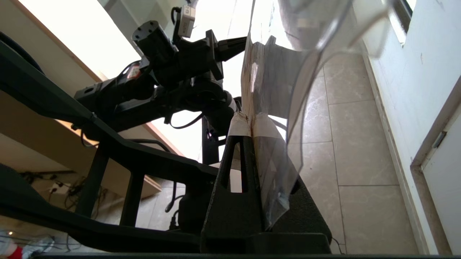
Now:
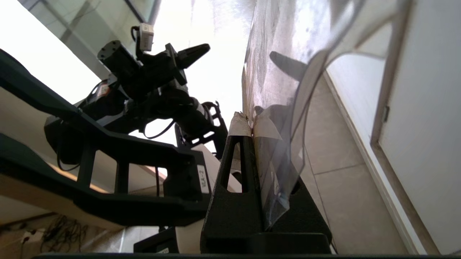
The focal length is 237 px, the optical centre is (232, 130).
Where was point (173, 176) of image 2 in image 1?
[192, 194]
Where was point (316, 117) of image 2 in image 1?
[352, 124]
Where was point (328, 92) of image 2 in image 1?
[371, 99]
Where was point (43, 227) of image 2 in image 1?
[69, 182]
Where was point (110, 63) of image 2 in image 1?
[144, 45]
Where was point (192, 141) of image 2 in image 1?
[218, 138]
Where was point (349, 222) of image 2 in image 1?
[368, 244]
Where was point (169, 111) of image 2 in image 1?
[200, 105]
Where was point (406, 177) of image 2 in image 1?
[448, 214]
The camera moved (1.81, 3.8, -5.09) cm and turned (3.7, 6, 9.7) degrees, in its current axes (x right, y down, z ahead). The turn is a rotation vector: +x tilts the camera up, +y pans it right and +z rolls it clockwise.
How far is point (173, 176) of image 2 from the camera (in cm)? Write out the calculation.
In image 1: (192, 194)
Lens distortion: small
Without the rotation = (192, 194) rotated by (-3.7, -6, -9.7) degrees = (178, 221)
Disparity in y = 221 - 176 = 45 px
Pixels from centre = 221 - 130 = 91 px
Depth = (focal length × move down - pixels from centre × move ahead) / disparity = (237 × 3.8 - 91 × (-5.09)) / 45 = (900.6 - (-463.19)) / 45 = 1363.79 / 45 = 30.3 cm
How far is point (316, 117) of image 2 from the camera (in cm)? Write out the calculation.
In image 1: (352, 124)
Lens distortion: small
Without the rotation = (352, 124) rotated by (-3.7, -6, -9.7) degrees = (321, 122)
Disparity in x = 321 - 316 = 5 px, too small to triangulate
Depth by eye ≈ 158.9 cm
